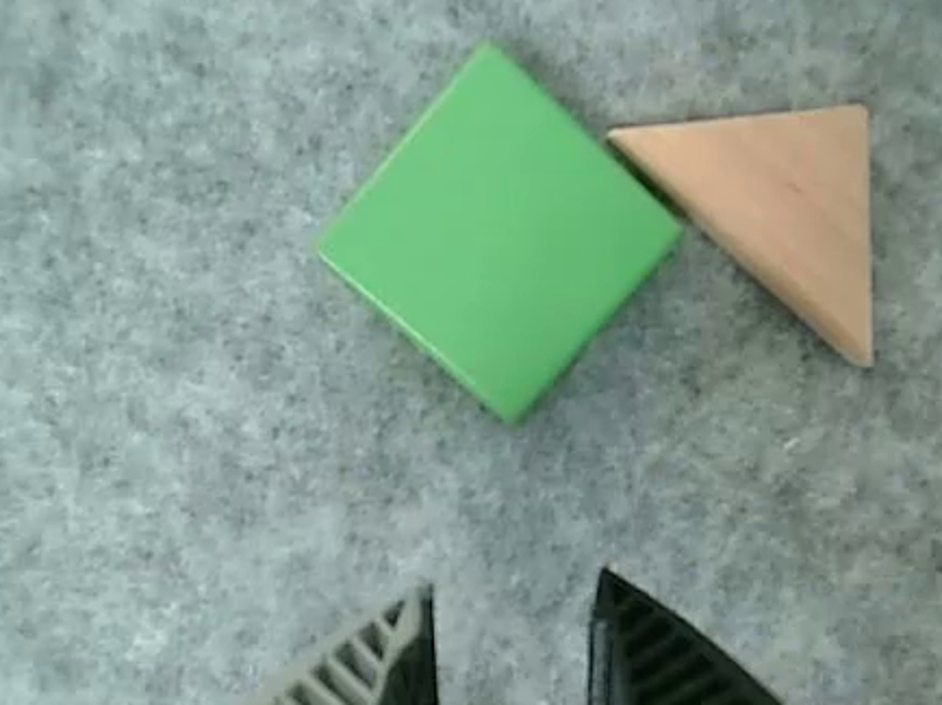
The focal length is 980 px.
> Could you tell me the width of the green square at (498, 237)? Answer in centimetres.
3.4 centimetres
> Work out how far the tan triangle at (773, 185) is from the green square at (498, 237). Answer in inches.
1.5 inches
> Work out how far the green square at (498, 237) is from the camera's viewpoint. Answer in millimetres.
127 millimetres
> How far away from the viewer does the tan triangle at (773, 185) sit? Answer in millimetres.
130 millimetres
